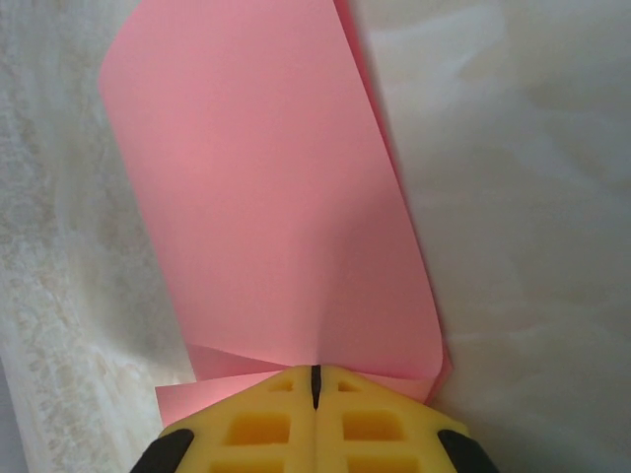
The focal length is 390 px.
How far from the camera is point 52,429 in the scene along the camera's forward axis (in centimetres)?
33.4

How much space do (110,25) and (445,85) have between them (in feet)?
0.414

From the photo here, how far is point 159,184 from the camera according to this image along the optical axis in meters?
0.131

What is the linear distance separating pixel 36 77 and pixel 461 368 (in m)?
0.234

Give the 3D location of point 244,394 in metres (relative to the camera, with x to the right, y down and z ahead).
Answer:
(-0.014, 0.030, 0.076)

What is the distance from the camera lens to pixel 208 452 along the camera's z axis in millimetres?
58

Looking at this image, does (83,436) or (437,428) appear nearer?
(437,428)

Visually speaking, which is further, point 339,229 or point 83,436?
point 83,436

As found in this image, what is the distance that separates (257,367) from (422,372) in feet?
0.174

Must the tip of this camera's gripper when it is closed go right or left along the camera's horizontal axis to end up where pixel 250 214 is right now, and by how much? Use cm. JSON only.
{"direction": "left", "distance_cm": 1.7}

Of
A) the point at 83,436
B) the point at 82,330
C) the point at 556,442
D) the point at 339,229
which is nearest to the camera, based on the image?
the point at 556,442

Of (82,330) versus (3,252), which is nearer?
(82,330)

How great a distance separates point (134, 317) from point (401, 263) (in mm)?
136

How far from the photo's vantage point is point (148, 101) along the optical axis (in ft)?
0.409

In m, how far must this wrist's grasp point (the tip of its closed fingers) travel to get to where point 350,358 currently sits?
0.013

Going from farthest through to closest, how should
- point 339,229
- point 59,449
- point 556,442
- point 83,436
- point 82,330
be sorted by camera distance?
point 59,449
point 83,436
point 82,330
point 339,229
point 556,442

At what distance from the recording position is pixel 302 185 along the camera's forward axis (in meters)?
0.087

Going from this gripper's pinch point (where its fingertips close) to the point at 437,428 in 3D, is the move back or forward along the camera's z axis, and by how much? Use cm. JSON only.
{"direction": "back", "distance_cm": 3.0}

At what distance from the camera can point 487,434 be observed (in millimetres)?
70

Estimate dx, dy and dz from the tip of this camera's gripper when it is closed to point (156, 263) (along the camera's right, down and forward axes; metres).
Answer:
(-0.060, -0.027, 0.051)

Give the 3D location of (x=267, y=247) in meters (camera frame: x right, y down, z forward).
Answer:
(-0.012, 0.002, 0.099)

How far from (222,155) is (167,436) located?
7.0 cm

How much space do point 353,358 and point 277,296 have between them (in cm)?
2.6

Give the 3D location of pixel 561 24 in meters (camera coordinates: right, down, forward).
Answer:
(0.033, -0.029, 0.052)

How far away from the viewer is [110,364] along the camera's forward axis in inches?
7.90

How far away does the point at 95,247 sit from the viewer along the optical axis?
18.5 cm

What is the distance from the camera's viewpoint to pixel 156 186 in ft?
0.436
